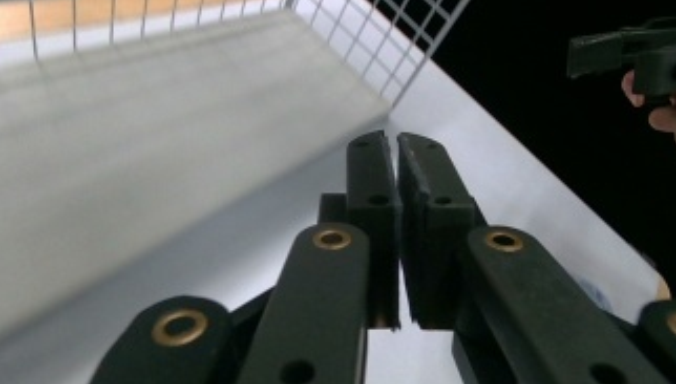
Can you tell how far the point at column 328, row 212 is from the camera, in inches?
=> 3.8 inches
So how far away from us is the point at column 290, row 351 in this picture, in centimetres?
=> 5.3 centimetres
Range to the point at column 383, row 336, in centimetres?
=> 30.2 centimetres
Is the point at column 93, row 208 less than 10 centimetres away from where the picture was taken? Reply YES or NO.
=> NO
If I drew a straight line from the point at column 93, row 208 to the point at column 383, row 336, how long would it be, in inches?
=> 7.6 inches
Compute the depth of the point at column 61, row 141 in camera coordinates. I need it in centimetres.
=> 27.9 centimetres
